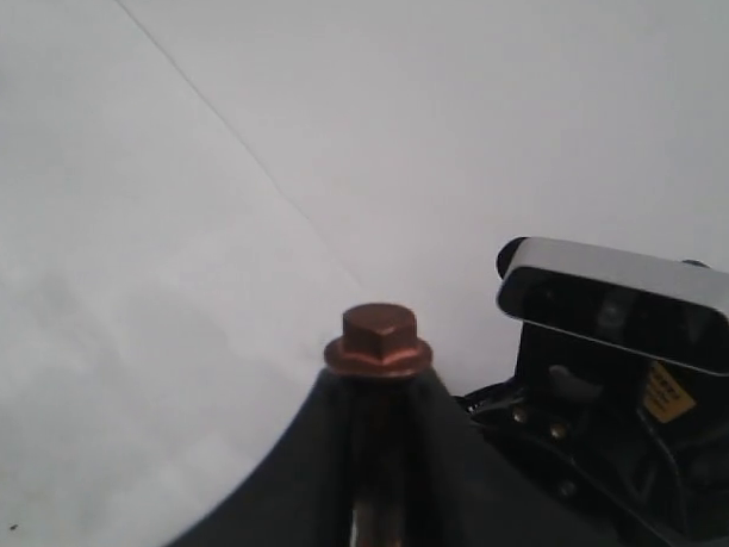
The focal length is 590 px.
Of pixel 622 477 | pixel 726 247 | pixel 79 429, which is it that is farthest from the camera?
pixel 726 247

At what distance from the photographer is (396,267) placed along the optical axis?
0.69m

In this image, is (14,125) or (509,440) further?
(14,125)

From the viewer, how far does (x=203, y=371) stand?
456 millimetres

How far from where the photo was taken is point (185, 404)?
0.43 metres

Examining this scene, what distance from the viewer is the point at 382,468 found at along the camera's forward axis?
0.11 metres

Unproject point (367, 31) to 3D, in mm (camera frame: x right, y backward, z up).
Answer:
(3, -590, 246)

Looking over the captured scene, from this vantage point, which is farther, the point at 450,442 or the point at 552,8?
the point at 552,8

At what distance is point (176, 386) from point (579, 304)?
0.32 meters

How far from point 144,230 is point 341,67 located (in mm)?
269

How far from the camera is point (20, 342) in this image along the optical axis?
363 millimetres

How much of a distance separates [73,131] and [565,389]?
0.46 meters

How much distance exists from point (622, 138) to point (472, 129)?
5.64 inches

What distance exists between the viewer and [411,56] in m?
0.59

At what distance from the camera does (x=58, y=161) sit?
18.43 inches

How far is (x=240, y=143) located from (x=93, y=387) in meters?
0.36

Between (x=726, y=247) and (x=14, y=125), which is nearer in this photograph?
(x=14, y=125)

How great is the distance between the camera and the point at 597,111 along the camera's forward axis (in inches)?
21.85

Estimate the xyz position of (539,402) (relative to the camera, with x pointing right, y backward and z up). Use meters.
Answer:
(0.060, -0.205, -0.044)

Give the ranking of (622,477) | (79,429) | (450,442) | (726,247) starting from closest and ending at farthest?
(450,442) < (622,477) < (79,429) < (726,247)

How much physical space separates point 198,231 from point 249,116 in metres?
0.19

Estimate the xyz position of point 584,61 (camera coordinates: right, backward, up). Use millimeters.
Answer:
(203, -538, 197)

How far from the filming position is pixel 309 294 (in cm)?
62.5
